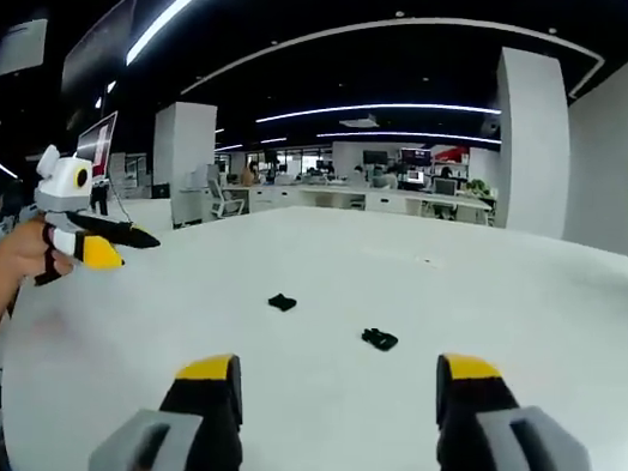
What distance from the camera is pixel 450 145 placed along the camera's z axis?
4.015 metres

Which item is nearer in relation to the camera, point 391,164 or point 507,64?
point 507,64

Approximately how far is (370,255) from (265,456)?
1.269 feet

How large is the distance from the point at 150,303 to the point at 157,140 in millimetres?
5494

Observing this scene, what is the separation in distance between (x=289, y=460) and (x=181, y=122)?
518.8cm

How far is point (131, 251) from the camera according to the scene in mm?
492

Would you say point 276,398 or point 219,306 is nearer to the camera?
point 276,398

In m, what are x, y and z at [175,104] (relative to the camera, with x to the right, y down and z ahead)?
(-2.702, -2.510, 3.808)

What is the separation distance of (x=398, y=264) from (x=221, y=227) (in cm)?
54.8

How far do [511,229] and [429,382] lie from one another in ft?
7.693

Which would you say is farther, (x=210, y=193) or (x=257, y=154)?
(x=257, y=154)

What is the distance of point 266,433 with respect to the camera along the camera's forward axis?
115 mm

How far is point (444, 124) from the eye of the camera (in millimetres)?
3960

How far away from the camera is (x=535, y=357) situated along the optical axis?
14.1 cm

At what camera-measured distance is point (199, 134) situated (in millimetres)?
4364

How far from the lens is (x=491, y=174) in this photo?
3.746m

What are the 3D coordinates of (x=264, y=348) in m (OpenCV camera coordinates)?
(-0.045, 0.098, 0.201)

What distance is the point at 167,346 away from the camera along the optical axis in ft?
0.622

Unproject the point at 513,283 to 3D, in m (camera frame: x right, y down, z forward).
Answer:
(0.313, 0.073, 0.298)

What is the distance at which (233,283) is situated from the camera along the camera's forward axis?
0.336 metres

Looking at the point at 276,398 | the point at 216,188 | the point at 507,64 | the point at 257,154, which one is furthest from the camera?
the point at 257,154

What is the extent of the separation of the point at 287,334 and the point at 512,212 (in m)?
2.365

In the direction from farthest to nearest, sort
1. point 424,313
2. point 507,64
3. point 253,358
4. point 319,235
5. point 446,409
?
point 507,64
point 319,235
point 424,313
point 253,358
point 446,409
